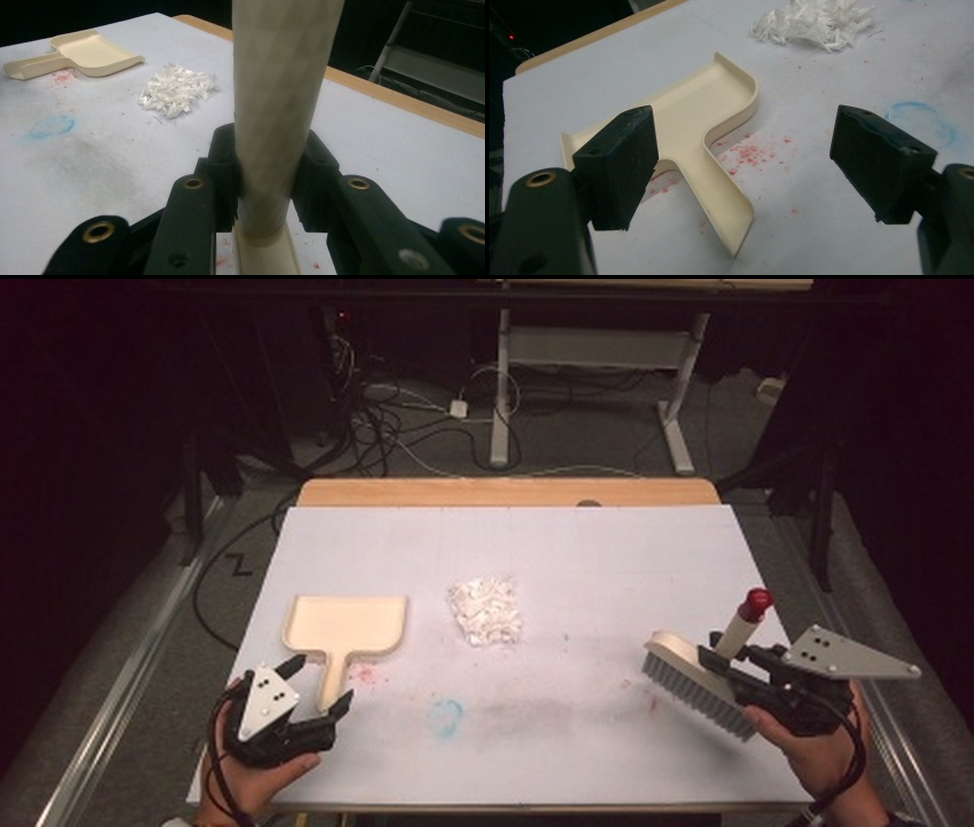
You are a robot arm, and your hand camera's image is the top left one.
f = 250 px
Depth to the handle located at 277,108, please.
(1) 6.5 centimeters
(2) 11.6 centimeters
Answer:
(1) 6.5 centimeters
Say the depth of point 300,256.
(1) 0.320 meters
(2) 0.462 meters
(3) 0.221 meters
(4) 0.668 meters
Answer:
(3) 0.221 meters
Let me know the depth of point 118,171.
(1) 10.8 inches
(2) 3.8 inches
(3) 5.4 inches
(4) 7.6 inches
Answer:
(1) 10.8 inches
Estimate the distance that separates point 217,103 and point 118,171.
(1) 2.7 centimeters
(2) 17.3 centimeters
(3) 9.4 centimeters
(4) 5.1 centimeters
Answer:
(2) 17.3 centimeters
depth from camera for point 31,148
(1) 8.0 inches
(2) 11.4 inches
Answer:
(2) 11.4 inches
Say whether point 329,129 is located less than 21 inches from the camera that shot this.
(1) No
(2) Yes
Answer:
(2) Yes
